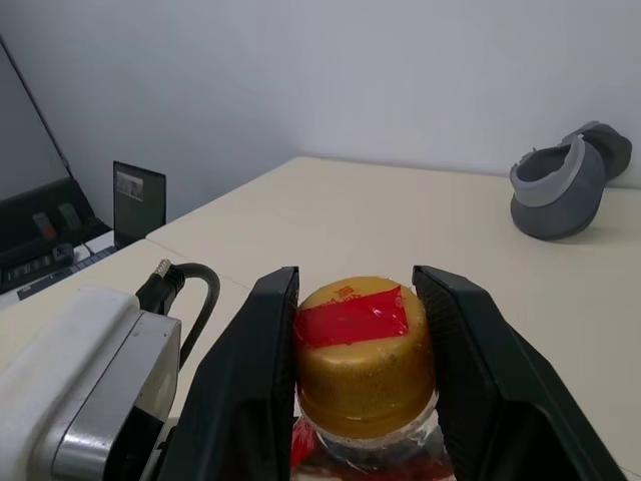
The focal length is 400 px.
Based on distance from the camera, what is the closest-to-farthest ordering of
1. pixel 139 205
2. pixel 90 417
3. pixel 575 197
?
pixel 90 417
pixel 575 197
pixel 139 205

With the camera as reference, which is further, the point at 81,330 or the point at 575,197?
the point at 575,197

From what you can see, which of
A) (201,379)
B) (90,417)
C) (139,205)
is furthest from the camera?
(139,205)

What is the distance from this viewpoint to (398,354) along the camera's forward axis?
73 mm

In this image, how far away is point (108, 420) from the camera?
0.085 meters

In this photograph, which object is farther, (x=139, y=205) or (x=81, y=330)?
(x=139, y=205)

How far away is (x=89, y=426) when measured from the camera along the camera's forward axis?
83 millimetres

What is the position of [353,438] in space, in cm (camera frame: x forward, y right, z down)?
(7.6, 0.7, 3.8)

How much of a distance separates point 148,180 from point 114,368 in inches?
32.45

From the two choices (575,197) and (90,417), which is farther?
(575,197)

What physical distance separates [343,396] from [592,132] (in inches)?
19.46

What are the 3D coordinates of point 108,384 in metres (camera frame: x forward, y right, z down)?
(0.091, -0.049, 0.033)

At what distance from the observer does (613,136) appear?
43.3 cm

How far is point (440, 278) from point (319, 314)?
0.089ft

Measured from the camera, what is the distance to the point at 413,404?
0.247ft

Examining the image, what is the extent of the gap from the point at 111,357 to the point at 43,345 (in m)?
0.015

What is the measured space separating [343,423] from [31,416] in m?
0.063

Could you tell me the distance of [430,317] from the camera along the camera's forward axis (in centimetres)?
8.6

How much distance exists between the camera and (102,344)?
97 mm

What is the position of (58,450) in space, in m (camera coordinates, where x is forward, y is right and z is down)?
(0.079, -0.053, 0.042)

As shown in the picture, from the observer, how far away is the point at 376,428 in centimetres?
7.5

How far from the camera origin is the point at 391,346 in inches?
2.91

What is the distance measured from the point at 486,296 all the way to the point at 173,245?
0.608m
